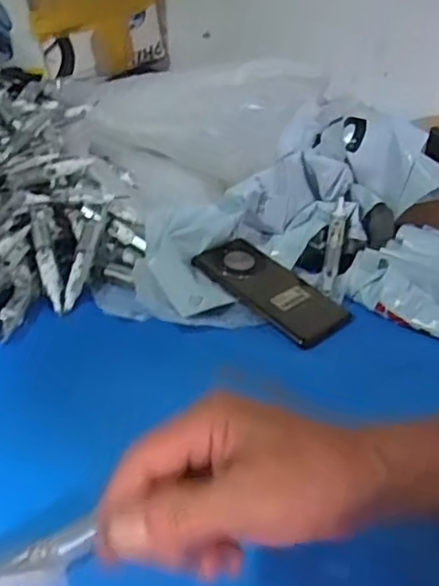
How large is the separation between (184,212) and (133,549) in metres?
0.442

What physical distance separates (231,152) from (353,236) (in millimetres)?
225

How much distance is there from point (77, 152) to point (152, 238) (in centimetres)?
18.5

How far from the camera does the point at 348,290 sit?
2.169ft

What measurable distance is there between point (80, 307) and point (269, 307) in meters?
0.181

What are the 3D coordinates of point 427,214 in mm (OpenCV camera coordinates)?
(240, -89, 716)

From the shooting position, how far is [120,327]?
2.051 ft

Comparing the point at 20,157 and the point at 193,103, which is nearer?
the point at 20,157

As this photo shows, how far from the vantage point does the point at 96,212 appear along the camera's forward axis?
2.333 ft

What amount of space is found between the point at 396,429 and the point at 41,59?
1021mm

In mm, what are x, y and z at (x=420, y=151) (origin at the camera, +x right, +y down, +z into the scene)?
(222, -156, 677)

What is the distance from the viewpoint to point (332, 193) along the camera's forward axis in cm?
74.4

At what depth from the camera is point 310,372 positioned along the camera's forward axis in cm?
59.9

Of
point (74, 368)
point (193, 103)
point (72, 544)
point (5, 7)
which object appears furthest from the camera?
point (5, 7)

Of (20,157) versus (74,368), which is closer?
(74,368)

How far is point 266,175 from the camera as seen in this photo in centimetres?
70.6

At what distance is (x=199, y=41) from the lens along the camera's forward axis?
1221mm

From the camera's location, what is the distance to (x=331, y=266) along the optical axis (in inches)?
26.95

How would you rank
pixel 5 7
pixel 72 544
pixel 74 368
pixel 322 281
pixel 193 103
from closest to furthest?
pixel 72 544 < pixel 74 368 < pixel 322 281 < pixel 193 103 < pixel 5 7

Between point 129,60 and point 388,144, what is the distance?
73.2 centimetres

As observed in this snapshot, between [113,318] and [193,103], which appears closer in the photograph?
[113,318]

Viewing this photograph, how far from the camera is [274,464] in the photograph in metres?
0.317

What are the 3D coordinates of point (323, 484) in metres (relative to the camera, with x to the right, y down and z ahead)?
(0.050, 0.089, 0.318)
